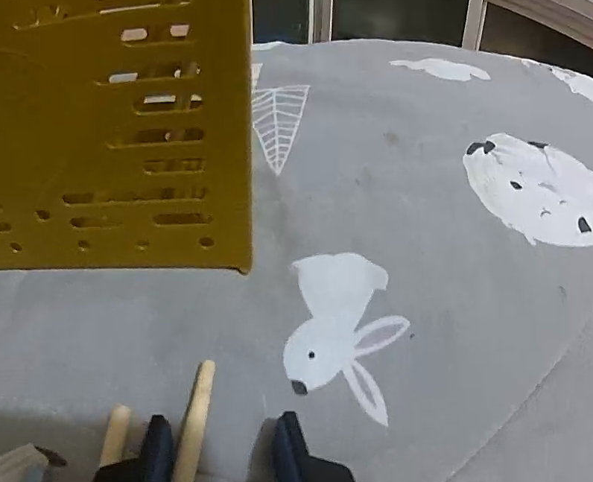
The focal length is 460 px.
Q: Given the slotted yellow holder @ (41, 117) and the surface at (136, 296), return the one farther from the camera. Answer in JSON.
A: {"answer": "surface at (136, 296)"}
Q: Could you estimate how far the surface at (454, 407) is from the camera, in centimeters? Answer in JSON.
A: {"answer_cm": 12.9}
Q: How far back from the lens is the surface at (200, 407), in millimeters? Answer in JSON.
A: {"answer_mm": 123}
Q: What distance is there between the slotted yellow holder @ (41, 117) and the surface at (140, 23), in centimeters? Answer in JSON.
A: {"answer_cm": 4.3}
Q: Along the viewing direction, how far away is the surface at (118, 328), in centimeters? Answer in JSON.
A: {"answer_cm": 14.1}
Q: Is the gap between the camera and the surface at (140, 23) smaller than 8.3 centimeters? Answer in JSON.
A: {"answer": false}
